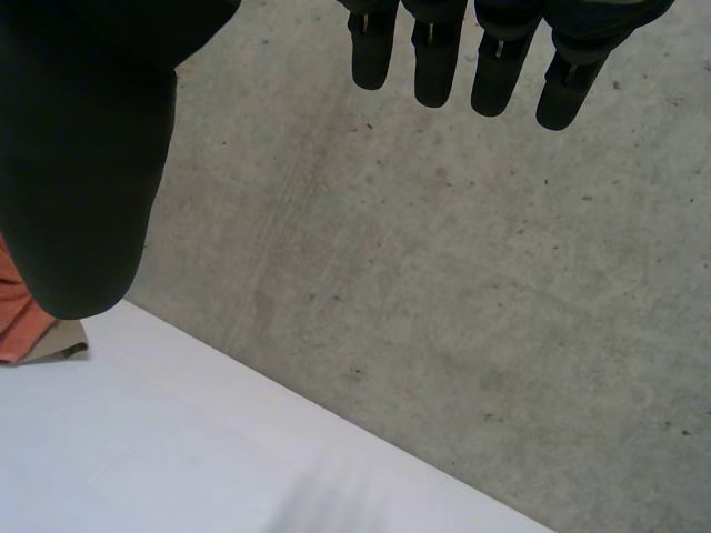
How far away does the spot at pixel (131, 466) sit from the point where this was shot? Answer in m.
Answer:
0.40
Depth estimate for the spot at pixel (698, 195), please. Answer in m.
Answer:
0.56
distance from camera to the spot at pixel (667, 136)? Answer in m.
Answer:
0.57
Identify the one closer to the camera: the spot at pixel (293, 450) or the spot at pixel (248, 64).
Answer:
spot at pixel (293, 450)
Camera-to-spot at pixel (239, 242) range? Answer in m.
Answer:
0.71
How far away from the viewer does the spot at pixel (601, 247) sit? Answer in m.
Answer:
0.59
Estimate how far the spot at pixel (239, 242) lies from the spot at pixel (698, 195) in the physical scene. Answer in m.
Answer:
0.65
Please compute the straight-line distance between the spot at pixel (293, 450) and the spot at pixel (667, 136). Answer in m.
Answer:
0.63
